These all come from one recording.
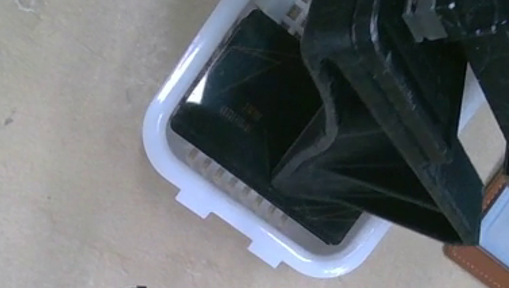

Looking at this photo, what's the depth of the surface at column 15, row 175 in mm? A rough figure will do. 251
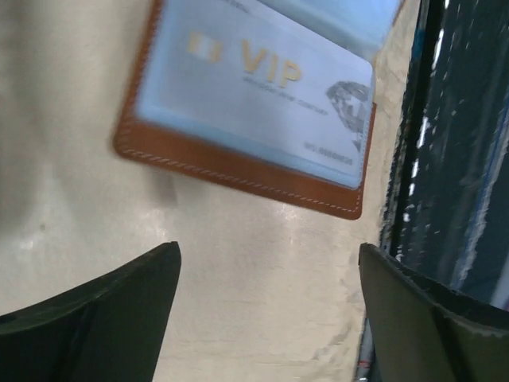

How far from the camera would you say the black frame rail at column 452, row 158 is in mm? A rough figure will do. 205
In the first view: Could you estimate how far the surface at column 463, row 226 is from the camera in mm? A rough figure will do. 174
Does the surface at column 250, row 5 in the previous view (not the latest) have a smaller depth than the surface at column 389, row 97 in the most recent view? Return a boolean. false
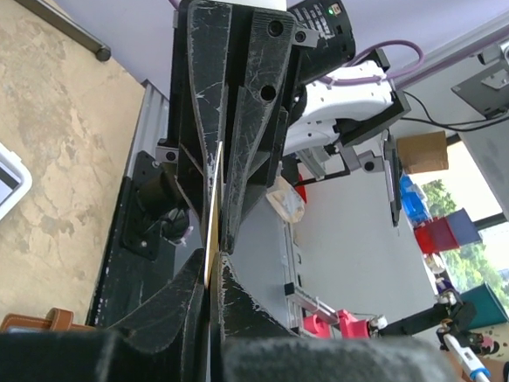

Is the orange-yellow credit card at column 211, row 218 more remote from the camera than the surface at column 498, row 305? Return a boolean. false
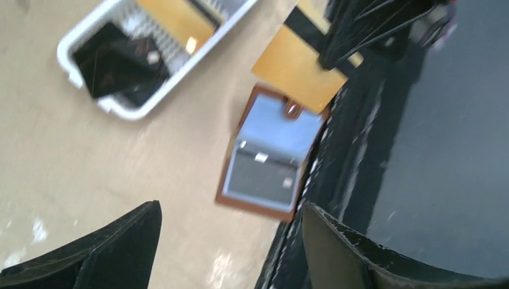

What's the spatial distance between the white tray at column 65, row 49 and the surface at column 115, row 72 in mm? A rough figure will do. 50
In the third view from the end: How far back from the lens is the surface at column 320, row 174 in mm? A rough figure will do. 140
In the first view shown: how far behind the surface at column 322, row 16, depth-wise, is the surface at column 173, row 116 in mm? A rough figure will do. 106
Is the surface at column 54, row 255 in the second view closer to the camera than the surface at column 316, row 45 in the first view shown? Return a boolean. false
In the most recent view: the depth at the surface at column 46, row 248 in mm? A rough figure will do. 306
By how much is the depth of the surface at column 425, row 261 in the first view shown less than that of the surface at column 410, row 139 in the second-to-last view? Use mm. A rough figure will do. 2744
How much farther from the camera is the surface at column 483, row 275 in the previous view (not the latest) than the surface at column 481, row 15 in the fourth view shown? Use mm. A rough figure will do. 1982
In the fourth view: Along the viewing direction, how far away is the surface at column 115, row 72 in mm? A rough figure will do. 313
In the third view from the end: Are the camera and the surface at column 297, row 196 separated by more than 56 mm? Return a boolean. true
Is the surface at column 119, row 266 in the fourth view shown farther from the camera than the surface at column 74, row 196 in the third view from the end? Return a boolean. false
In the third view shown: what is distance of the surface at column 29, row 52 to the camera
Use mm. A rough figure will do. 541
